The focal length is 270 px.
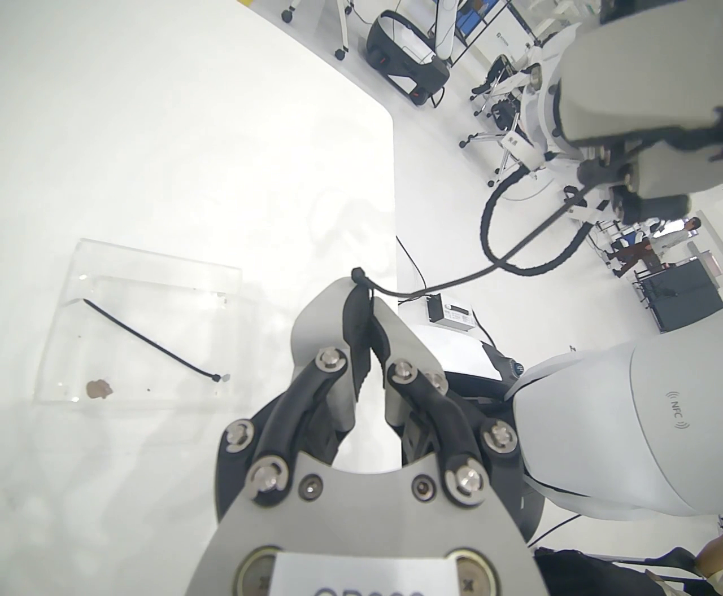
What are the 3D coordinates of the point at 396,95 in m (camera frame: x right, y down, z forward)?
(0.228, -1.641, 2.132)

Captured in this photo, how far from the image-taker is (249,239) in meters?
0.255

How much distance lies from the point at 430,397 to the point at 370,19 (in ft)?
11.550

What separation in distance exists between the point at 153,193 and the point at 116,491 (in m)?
0.216

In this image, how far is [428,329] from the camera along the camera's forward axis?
0.775m

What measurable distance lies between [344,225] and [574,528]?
7.345 feet

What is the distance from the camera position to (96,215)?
18.7cm

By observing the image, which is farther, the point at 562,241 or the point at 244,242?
the point at 562,241

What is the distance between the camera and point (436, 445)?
0.070 meters

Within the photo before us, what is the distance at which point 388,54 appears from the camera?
1901 millimetres

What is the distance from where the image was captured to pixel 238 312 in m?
0.223

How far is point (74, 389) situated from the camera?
149mm

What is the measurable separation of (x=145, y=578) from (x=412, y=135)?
2.412 meters

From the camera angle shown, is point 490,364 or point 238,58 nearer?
point 238,58

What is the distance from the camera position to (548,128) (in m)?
0.168

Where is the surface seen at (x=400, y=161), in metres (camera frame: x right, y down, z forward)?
(0.217, -0.934, 1.825)

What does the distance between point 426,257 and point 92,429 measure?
158.8cm

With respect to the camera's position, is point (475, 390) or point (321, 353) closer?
point (321, 353)

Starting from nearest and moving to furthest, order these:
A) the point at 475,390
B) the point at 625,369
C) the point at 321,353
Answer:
the point at 321,353 < the point at 625,369 < the point at 475,390

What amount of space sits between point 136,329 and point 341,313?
164mm

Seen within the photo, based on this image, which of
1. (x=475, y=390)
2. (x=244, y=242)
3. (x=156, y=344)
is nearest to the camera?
(x=156, y=344)

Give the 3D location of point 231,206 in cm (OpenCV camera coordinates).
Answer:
(-13.2, -8.8, 25.6)

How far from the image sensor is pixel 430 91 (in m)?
2.099
